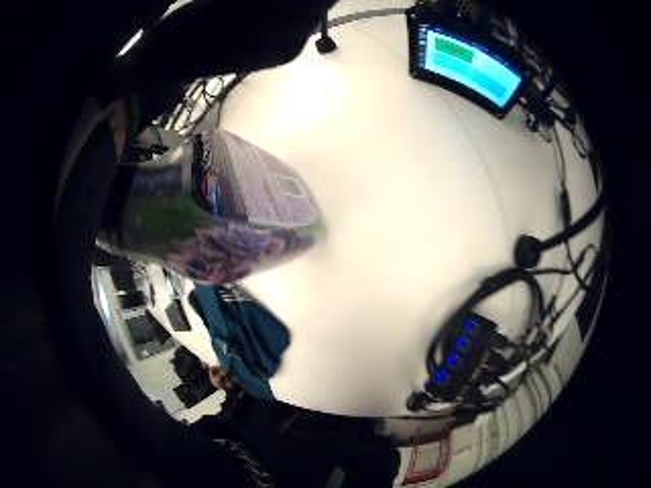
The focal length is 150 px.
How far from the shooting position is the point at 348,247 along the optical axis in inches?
6.28

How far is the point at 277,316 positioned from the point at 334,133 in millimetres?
255

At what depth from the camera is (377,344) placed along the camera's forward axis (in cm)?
15.2

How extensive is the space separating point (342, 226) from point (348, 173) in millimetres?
56

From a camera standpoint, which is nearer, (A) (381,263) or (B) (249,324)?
(A) (381,263)

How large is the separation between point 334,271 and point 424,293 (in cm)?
9.8

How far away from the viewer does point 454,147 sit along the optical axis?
0.365 ft

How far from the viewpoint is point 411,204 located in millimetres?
134

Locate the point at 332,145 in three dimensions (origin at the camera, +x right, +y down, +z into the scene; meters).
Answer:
(0.002, -0.101, 0.158)

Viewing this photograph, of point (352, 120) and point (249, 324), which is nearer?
point (352, 120)

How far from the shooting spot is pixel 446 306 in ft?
0.406

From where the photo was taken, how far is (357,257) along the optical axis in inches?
6.19

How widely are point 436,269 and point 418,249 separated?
2.8cm

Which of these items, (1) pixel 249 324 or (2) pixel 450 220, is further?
(1) pixel 249 324

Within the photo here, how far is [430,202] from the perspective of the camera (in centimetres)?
12.8

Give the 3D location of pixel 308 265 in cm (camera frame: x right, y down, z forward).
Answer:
(-2.6, 3.6, 17.9)

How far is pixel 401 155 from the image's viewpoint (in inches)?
5.26

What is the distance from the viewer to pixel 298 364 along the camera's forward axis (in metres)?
0.199

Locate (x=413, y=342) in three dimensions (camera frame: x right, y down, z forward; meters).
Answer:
(0.094, 0.121, 0.136)

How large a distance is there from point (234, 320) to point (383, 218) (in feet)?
0.911

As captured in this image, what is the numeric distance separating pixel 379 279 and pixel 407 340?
0.083m
